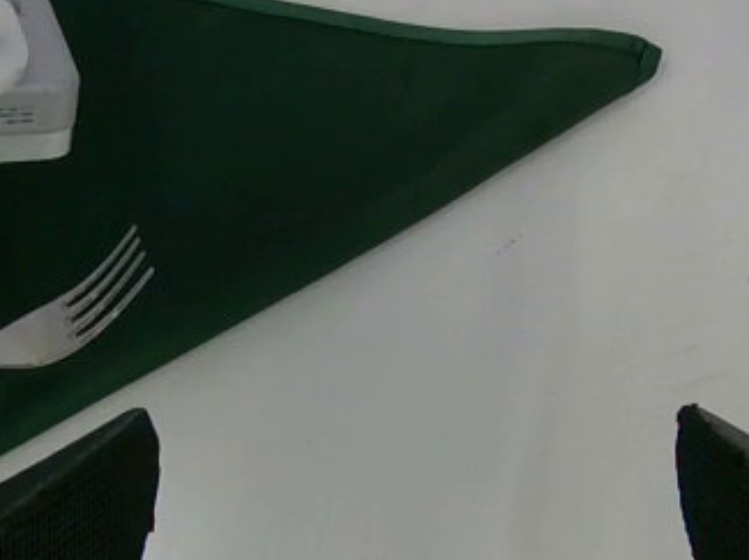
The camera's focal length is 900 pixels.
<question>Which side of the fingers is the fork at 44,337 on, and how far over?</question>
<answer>14.6cm left</answer>
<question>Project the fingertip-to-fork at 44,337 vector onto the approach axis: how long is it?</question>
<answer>13.8cm</answer>
